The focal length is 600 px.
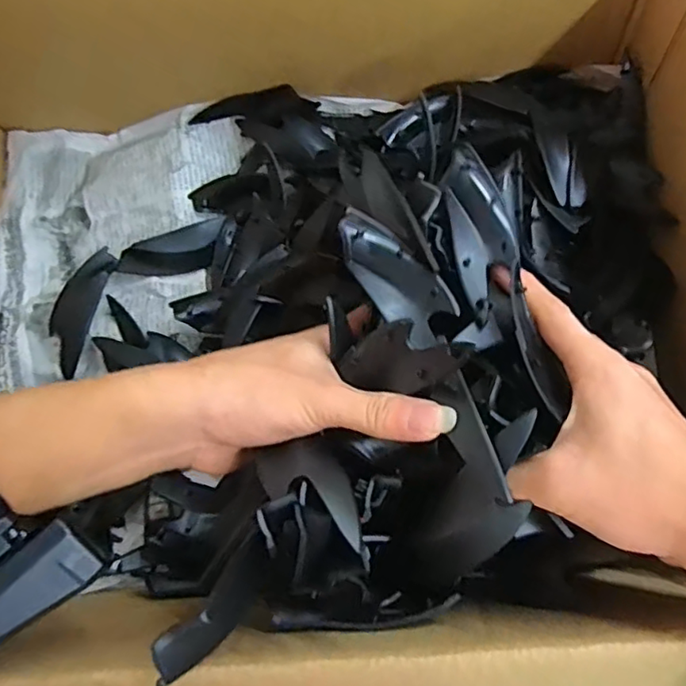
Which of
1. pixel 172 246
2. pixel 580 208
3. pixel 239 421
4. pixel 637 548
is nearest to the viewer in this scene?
pixel 637 548

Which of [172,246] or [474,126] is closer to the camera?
[474,126]

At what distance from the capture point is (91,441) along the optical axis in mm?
262

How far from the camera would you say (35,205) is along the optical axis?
20.06 inches

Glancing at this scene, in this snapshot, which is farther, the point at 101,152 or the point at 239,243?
the point at 101,152

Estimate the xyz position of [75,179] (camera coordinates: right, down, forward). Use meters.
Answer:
(-0.210, -0.132, 0.516)

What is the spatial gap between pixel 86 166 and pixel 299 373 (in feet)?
1.115

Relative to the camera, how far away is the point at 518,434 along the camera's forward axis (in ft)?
0.809

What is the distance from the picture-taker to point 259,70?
0.436 metres

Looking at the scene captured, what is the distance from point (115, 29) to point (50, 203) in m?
0.157

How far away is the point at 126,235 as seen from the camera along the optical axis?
497 millimetres

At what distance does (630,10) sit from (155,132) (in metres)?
0.364

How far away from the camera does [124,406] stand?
10.43 inches

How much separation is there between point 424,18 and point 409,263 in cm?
19.7

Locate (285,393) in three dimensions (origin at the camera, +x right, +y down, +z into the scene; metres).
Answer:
(-0.024, 0.023, 0.275)

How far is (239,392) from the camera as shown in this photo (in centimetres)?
27.5

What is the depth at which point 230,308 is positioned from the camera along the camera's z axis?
426mm

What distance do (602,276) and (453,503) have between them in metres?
0.213

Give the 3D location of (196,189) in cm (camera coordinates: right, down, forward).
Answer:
(-11.1, -12.1, 48.9)

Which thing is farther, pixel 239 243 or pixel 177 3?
pixel 239 243

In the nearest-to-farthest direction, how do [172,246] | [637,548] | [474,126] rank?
1. [637,548]
2. [474,126]
3. [172,246]

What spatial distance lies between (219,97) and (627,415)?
15.23 inches

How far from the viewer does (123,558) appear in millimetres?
425
